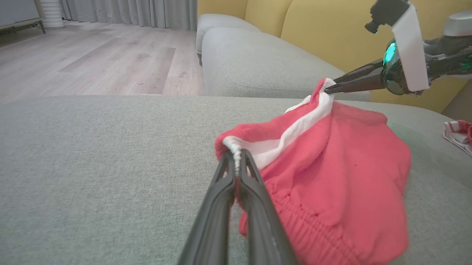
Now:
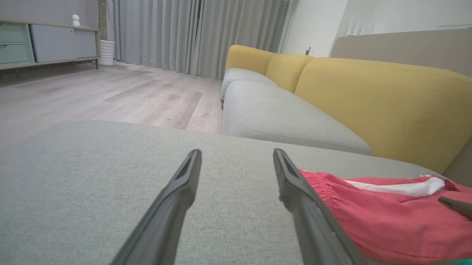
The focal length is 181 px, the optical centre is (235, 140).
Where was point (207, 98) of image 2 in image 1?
[182, 54]
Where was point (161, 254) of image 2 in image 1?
on the gripper
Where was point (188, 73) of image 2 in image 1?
[155, 25]
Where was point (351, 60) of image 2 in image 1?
out of view
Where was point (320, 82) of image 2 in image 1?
[310, 21]
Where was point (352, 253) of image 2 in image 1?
on the gripper
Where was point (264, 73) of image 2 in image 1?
[243, 16]
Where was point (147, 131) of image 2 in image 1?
[103, 103]
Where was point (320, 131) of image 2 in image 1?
[319, 79]
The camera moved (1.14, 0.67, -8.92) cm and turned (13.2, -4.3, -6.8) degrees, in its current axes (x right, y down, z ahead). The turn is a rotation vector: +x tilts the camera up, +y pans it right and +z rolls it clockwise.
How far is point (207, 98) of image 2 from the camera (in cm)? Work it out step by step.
In image 1: (182, 54)
Lens distortion: small
With the camera's turn undone = (182, 54) rotated by (-13.2, 4.3, 6.8) degrees = (207, 97)
Shift in y = 97 - 98 = -1 px, too small to triangulate
Depth by eye ~ 209.4 cm
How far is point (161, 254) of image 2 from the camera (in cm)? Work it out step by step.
In image 1: it moves with the camera, so can't triangulate
Depth by eye ~ 5.4 cm
